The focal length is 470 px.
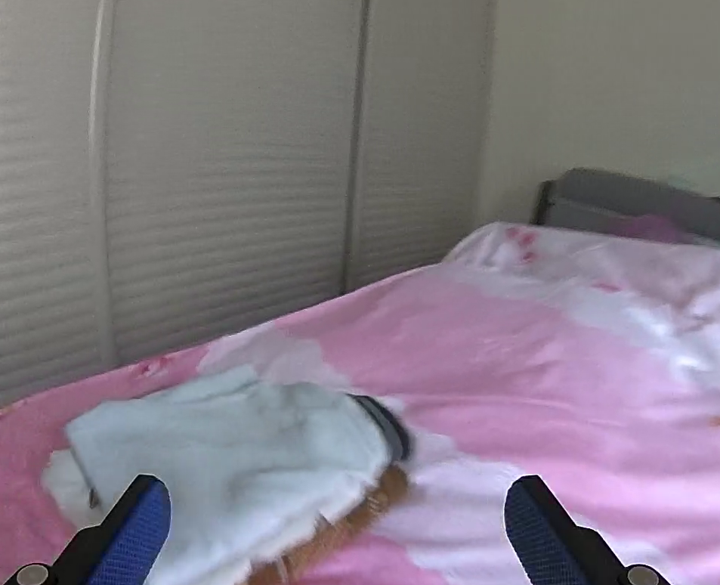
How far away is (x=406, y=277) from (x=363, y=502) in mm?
493

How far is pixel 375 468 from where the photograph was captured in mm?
342

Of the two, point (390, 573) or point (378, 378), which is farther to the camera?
point (378, 378)

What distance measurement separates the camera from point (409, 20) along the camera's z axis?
152.0cm

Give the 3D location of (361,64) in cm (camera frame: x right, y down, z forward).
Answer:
(1.2, -75.8, 141.5)

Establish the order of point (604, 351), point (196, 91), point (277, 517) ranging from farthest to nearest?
point (196, 91)
point (604, 351)
point (277, 517)

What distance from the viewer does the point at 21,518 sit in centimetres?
29.6

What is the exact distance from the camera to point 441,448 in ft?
1.36

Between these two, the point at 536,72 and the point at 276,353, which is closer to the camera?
the point at 276,353

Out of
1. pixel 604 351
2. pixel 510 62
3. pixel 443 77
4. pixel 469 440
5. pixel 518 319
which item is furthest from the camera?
pixel 510 62

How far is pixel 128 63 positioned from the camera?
0.86 metres

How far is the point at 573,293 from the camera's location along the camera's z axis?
633mm

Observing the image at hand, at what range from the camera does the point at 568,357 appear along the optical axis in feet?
1.71

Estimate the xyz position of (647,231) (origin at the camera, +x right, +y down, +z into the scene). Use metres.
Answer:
(0.697, -0.166, 0.974)

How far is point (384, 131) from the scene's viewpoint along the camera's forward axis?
62.49 inches

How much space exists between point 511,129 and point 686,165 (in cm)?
83.2

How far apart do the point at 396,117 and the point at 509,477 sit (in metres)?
1.47

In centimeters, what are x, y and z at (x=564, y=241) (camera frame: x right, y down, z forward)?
(40.1, -10.8, 85.2)

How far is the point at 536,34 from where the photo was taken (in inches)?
72.19

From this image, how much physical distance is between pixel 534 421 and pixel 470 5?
6.473ft

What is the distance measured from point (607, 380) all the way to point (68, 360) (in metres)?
1.05

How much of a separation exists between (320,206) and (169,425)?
1.21m

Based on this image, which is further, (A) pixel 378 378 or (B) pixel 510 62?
(B) pixel 510 62
